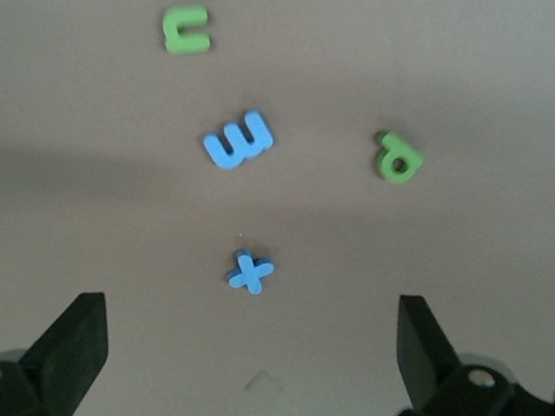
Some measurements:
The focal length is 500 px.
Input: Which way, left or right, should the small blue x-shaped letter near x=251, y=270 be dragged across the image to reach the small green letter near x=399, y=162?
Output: Right
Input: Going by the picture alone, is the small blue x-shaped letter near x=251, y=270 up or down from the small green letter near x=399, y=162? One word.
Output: Down
